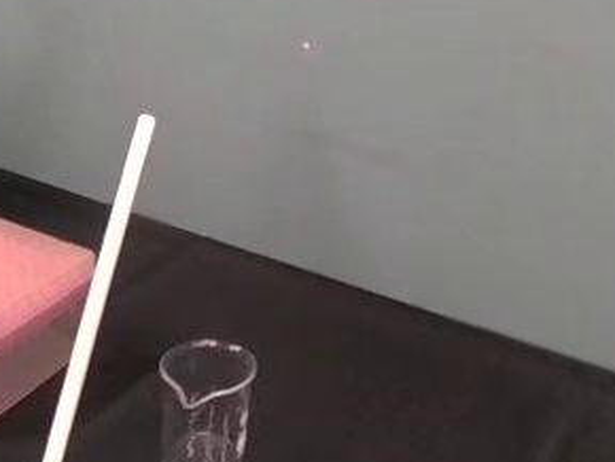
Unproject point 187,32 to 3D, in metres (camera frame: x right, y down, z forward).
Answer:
(-0.117, -0.194, 0.822)

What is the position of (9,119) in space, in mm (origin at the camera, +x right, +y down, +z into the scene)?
(-339, -127, 966)

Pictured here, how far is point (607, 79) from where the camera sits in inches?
26.29

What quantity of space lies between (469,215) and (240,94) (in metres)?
0.253

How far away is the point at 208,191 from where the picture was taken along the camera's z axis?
88.3 centimetres

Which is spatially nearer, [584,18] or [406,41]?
[584,18]

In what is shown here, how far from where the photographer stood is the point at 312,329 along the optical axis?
47.1cm

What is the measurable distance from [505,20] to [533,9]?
0.080 feet

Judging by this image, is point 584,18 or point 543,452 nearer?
point 543,452

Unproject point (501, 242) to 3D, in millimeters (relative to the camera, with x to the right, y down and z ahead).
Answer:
(179, 11, 761)

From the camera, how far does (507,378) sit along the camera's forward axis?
0.447m

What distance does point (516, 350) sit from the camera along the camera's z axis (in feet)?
1.543

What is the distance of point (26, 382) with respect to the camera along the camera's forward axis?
0.392 metres

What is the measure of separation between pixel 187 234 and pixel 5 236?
15.4 centimetres

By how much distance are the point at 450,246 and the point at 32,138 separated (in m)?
0.495

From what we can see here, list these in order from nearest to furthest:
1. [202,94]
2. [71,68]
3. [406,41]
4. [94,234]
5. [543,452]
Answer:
[543,452] < [94,234] < [406,41] < [202,94] < [71,68]

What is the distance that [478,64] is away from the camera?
710 mm

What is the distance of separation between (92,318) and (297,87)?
57.9 cm

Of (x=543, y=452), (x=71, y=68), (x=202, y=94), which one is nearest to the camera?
(x=543, y=452)

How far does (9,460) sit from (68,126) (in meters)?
0.626

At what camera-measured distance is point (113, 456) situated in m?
0.368

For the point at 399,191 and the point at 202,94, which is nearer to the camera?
the point at 399,191

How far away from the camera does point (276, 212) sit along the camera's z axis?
0.857 m
